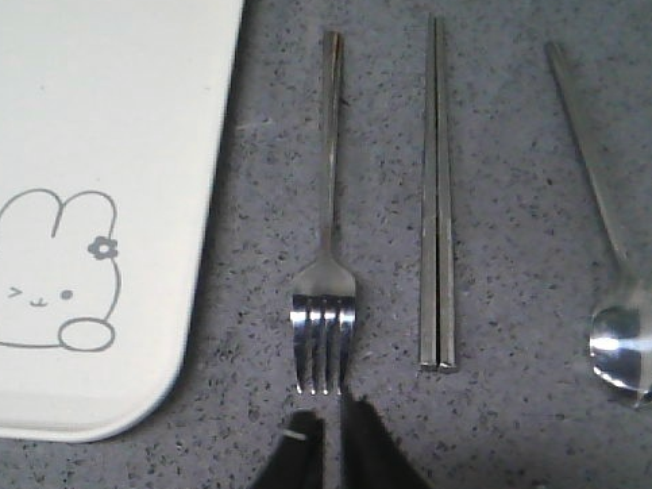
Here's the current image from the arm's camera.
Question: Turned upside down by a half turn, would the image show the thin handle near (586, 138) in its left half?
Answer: yes

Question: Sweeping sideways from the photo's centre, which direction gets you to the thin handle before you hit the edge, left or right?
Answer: right

